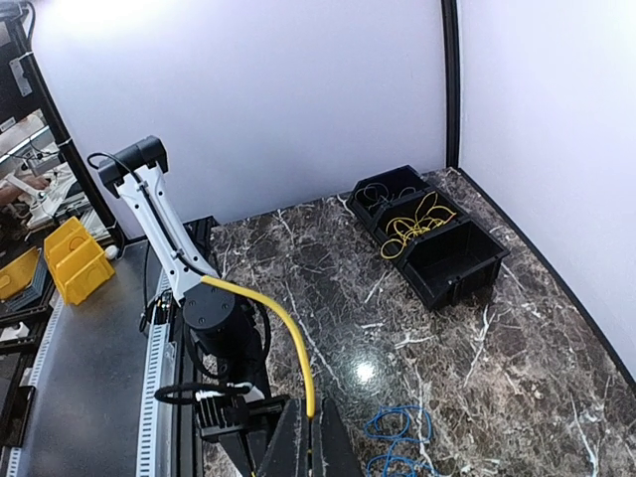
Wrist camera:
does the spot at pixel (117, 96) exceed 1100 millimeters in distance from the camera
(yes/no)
No.

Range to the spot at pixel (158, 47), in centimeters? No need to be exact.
Roughly 63 centimeters.

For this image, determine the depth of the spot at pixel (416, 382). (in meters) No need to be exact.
Roughly 0.48 meters.

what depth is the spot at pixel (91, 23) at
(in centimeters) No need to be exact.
Roughly 55 centimeters.

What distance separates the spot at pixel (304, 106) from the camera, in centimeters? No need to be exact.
Roughly 79 centimeters.

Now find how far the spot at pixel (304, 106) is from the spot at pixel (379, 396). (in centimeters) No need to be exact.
Roughly 65 centimeters.

